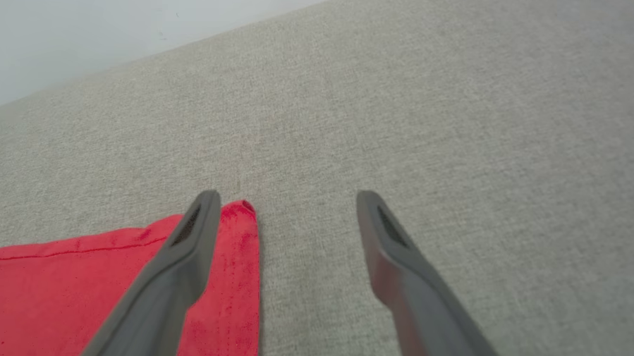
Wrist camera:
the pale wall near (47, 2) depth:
18in
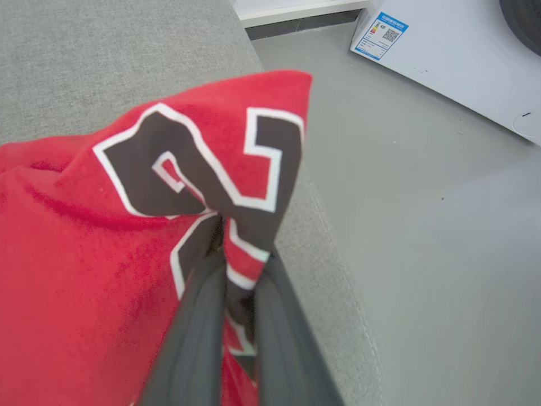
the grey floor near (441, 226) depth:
26in
